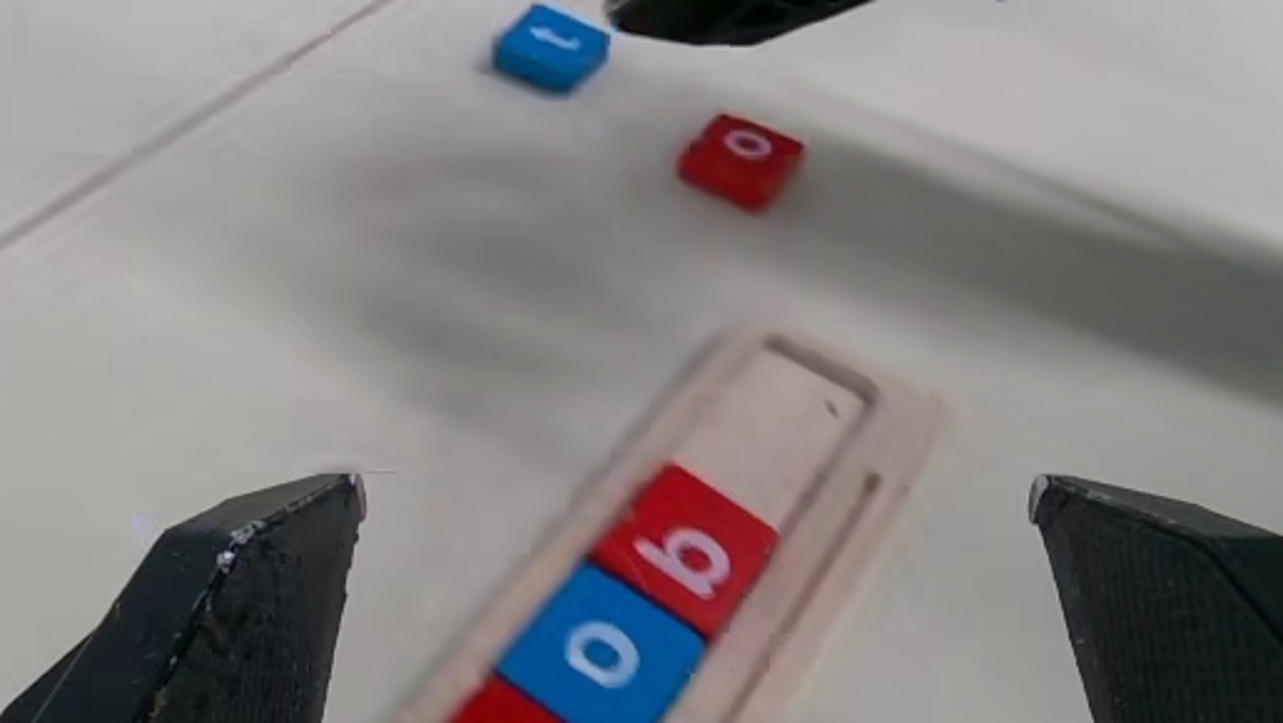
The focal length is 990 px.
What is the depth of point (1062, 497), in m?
0.096
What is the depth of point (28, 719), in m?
0.061
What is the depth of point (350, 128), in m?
0.285
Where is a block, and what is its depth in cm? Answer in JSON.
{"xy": [601, 656], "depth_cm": 19.1}
